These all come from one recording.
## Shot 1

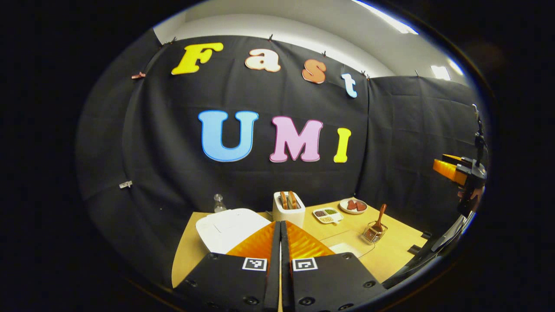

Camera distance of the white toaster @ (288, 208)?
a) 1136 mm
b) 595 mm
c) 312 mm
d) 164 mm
b
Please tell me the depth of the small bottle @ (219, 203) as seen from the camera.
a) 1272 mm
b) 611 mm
b
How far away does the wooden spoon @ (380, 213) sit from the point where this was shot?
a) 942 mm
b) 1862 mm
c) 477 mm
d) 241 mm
c
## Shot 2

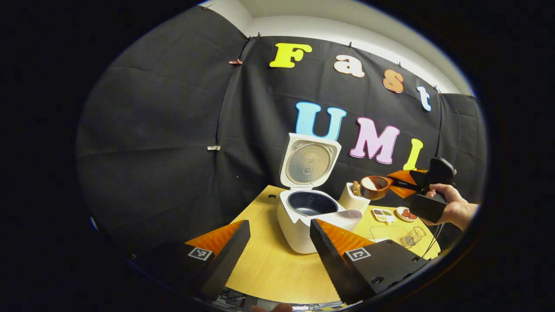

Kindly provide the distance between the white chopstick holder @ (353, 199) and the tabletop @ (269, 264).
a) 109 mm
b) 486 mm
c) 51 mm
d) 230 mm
b
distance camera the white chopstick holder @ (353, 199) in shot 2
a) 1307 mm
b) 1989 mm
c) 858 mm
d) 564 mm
d
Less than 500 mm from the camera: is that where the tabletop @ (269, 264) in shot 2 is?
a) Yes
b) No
a
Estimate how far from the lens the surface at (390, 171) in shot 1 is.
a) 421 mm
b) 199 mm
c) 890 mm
c
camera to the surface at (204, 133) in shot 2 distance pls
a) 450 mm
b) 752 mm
b
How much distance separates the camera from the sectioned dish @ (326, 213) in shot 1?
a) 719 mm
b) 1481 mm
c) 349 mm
a
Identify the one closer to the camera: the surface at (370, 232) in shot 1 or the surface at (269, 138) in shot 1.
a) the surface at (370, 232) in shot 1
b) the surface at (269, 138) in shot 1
a
